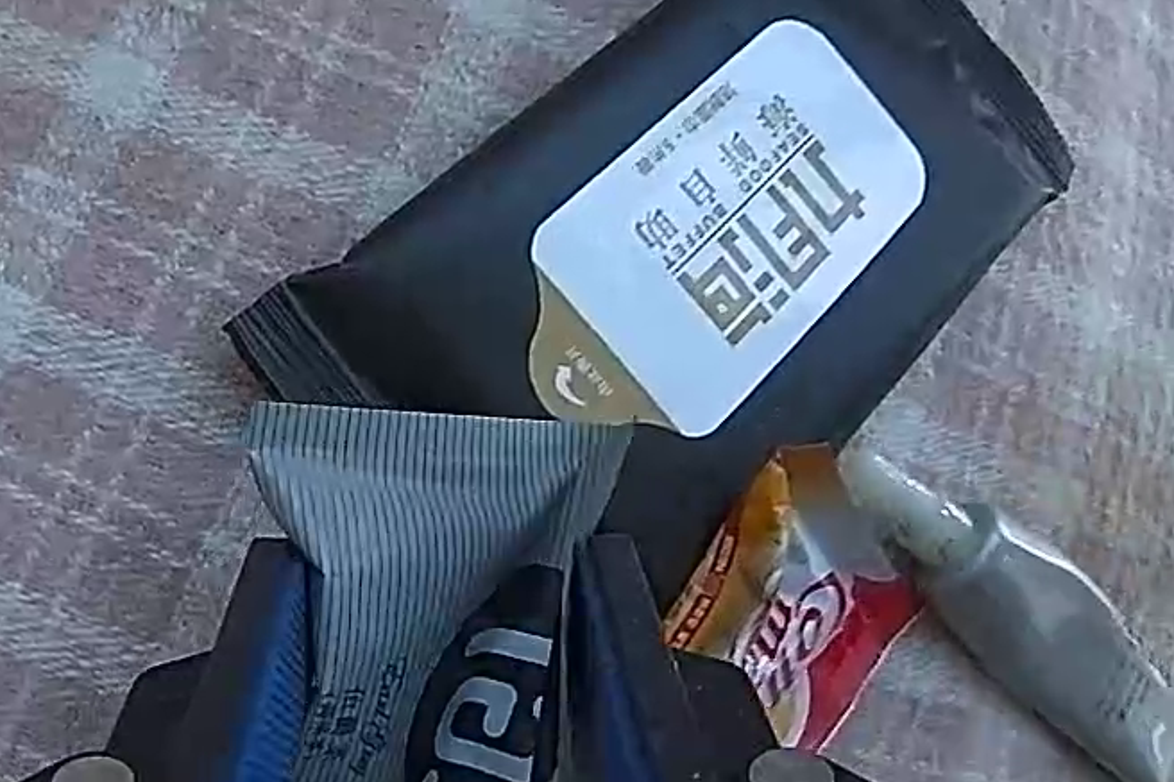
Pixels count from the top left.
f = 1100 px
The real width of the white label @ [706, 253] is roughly 37 mm.
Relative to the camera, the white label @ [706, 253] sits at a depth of 154 mm.
